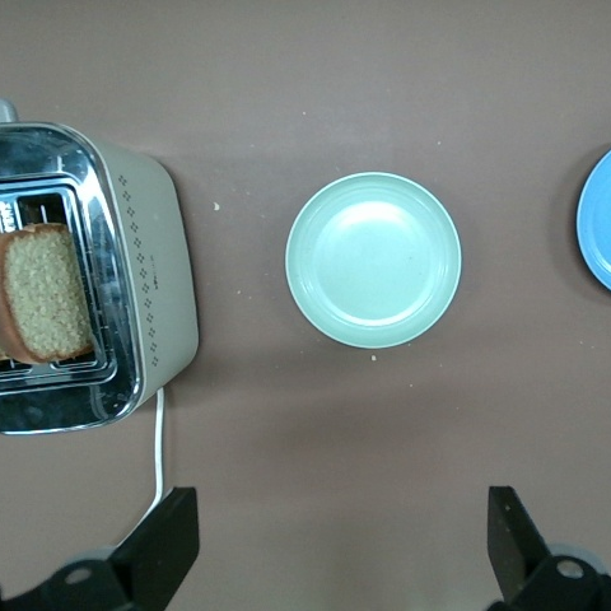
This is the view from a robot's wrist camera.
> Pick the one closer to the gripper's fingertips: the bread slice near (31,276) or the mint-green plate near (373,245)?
the bread slice
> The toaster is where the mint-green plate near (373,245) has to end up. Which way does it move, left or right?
left
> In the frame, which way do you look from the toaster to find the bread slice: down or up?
down
